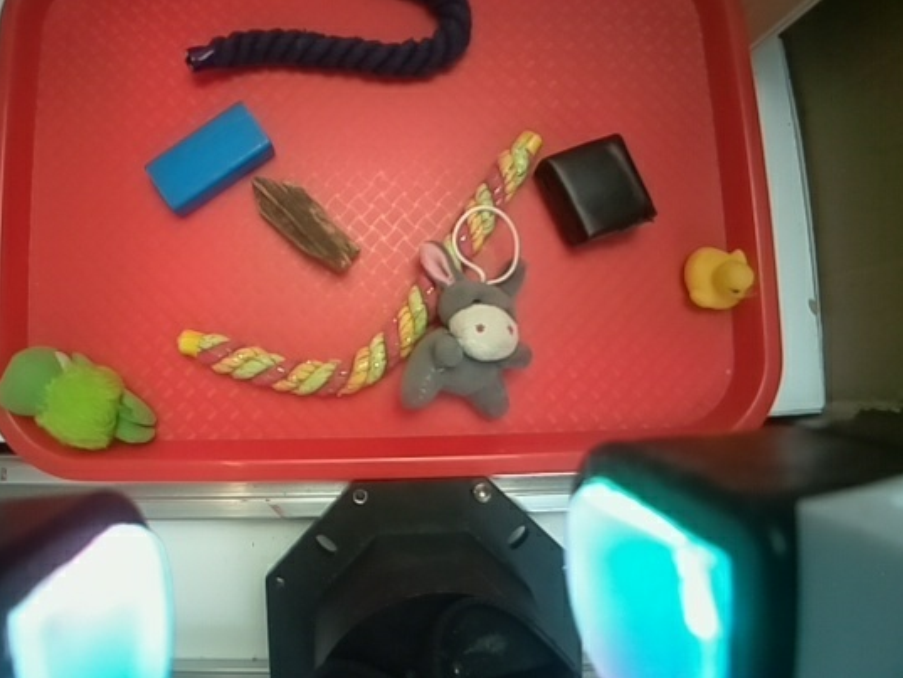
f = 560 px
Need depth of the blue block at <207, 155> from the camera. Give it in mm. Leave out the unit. 279
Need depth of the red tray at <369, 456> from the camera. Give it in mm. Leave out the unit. 273
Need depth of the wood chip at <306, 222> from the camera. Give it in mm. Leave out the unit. 277
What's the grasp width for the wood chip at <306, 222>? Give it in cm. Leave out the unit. 2.5
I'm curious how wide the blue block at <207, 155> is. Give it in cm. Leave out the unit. 3.1
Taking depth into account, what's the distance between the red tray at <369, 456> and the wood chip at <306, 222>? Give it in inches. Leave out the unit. 4.7
